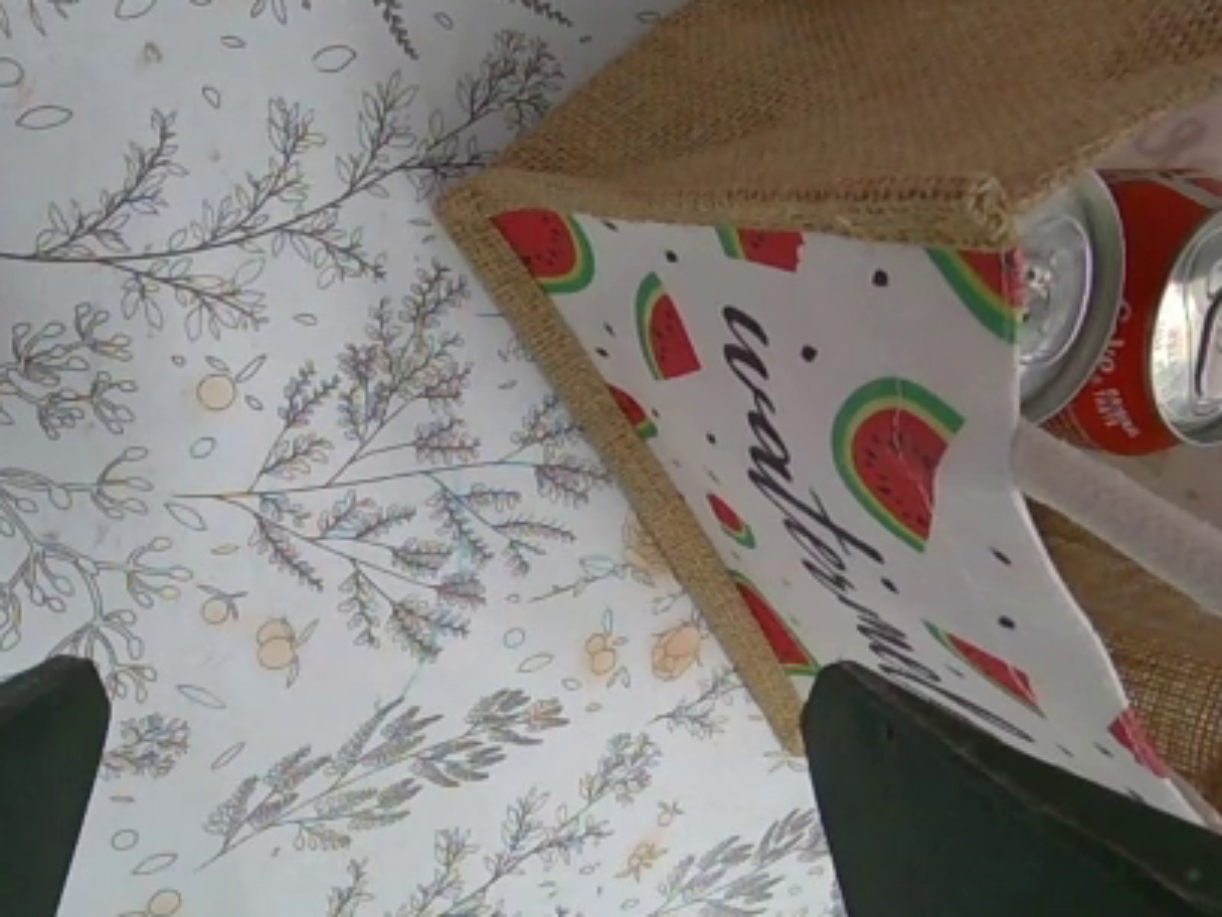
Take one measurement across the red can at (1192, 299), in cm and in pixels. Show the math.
Real span: about 5.9 cm
Edge pixels: (1156, 451), (1221, 181)
Span in pixels = sqrt((1221 - 1156)^2 + (451 - 181)^2) = 278 px
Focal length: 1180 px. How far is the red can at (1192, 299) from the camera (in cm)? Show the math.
Depth = focal length * real span / span in pixels = 1180 * 5.9 / 278 = 25.0 cm
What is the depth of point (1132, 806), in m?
0.096
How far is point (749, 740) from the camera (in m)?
0.385
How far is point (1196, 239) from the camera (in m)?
0.241
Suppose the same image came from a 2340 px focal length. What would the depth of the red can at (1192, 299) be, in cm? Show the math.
Depth = focal length * real span / span in pixels = 2340 * 5.9 / 278 = 49.7 cm
